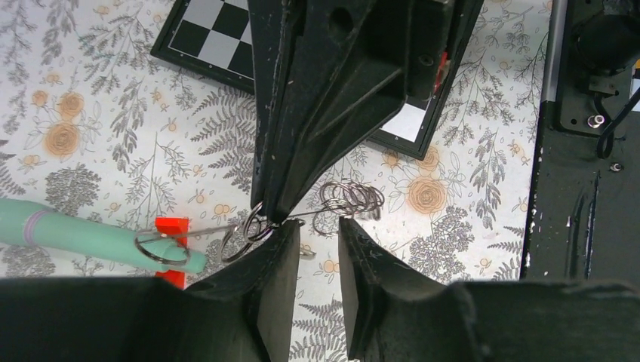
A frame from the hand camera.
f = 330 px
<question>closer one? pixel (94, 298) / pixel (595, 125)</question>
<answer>Pixel (94, 298)</answer>
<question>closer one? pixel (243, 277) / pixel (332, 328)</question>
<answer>Pixel (243, 277)</answer>
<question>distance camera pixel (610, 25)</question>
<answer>0.314 m</answer>
